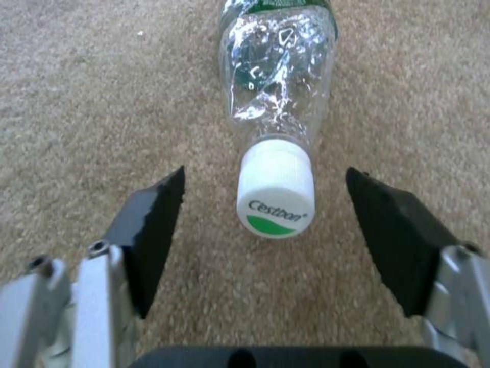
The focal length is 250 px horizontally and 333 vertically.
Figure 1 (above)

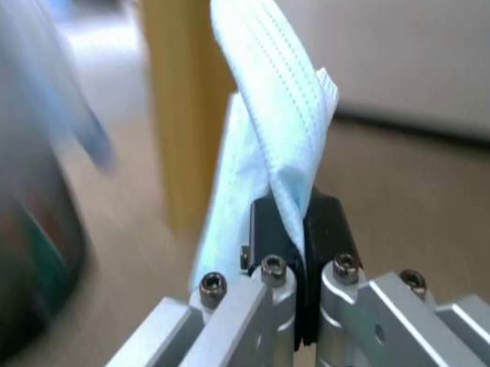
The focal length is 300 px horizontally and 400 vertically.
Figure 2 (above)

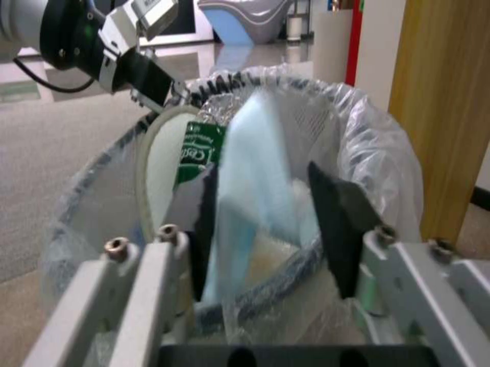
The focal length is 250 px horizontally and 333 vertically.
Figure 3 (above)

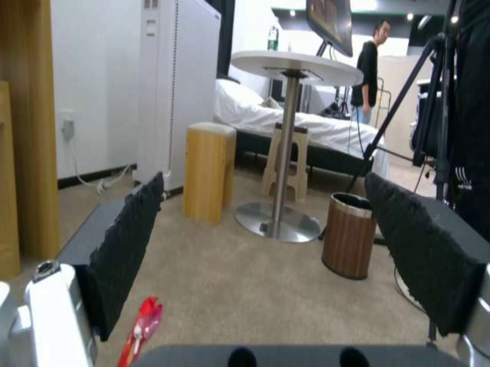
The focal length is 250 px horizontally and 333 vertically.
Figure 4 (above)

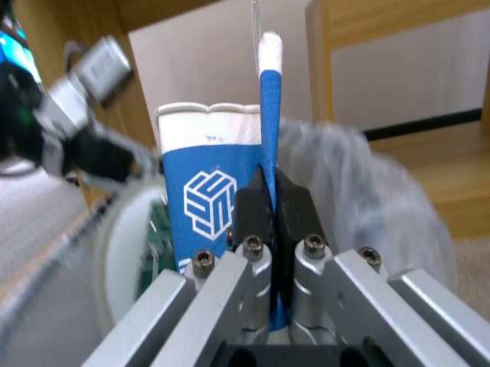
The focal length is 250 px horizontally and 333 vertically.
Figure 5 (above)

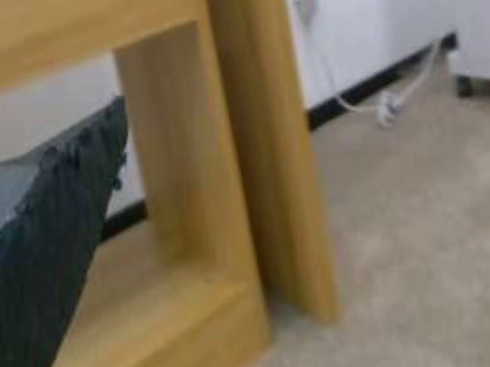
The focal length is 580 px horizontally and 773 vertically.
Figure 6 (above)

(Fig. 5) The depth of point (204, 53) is 107.1 cm.
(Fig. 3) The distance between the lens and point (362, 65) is 96.6 cm.
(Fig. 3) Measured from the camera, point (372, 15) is 89.7 cm away.
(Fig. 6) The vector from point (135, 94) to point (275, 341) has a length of 40.9 cm.
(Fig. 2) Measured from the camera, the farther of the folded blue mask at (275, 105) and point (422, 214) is point (422, 214).
